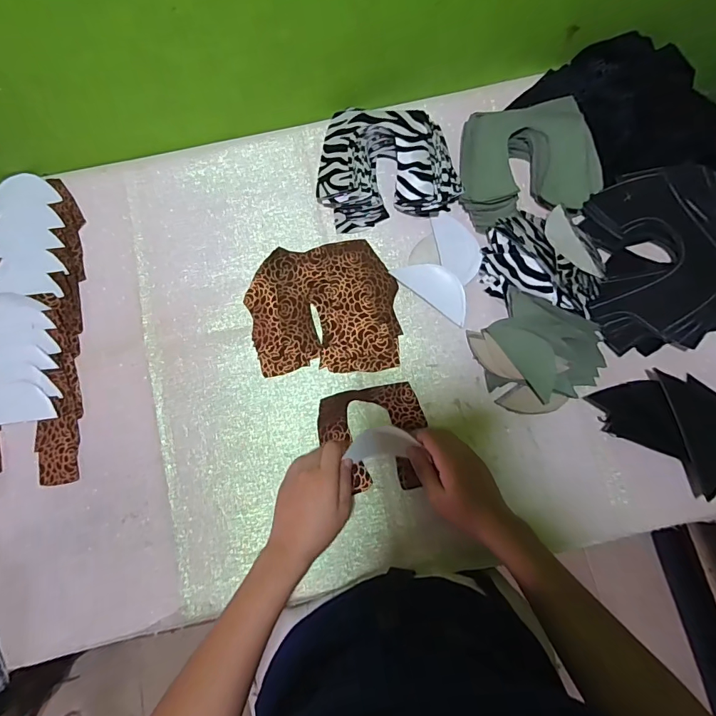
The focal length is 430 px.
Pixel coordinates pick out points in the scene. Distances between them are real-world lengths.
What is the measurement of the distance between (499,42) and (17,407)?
0.779 metres

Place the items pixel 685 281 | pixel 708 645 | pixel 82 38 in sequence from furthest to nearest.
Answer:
pixel 708 645, pixel 685 281, pixel 82 38

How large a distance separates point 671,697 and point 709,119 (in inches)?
24.28

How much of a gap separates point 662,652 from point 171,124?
159.7 centimetres

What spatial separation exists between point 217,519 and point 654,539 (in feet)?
4.057

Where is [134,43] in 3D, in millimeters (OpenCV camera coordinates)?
(-233, -328, 399)

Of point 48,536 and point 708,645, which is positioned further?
point 708,645

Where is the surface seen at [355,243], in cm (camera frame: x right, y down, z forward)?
(-0.5, -15.5, 56.4)

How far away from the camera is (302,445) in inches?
21.03

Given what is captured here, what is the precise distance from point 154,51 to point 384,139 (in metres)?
0.302

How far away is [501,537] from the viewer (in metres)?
0.440

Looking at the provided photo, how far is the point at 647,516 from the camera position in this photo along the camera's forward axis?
0.544 metres

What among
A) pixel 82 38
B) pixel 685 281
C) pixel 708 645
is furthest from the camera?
pixel 708 645

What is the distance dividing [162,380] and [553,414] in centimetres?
48.7

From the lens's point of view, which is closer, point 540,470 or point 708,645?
point 540,470

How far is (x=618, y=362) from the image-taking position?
1.848ft

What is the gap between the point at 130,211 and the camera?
1.845 ft

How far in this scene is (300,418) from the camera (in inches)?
21.22

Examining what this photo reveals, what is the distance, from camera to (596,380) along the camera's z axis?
557 mm

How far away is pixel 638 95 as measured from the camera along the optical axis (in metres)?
0.561

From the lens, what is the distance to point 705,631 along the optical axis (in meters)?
1.221

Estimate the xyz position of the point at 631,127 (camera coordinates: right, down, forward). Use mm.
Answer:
(352, -302, 562)
